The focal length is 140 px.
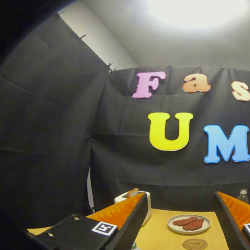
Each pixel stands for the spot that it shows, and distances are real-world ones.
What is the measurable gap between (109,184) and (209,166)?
706 mm

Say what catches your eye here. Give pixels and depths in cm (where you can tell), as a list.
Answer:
- plate [189, 224]: 41.1 cm
- toaster [148, 204]
- round coaster [194, 244]

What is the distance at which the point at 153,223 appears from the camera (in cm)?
48.2

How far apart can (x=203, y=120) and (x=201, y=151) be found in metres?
0.250

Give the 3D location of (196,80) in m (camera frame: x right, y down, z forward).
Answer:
(0.550, -0.445, 0.976)

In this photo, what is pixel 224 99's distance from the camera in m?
0.820

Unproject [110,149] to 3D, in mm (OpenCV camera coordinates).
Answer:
(-117, 195, 995)

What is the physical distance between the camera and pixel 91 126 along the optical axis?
3.634ft

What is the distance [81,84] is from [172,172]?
1016 mm

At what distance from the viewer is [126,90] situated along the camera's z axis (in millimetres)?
1154

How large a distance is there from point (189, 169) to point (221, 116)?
1.607 ft

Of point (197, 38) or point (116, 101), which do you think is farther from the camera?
point (197, 38)

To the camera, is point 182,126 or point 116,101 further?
point 116,101

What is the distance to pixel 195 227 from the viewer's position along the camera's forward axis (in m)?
0.361

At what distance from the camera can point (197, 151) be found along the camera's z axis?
0.756 meters

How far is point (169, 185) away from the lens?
2.420ft

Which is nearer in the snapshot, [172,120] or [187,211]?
[187,211]

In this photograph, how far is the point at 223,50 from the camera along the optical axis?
1407 mm
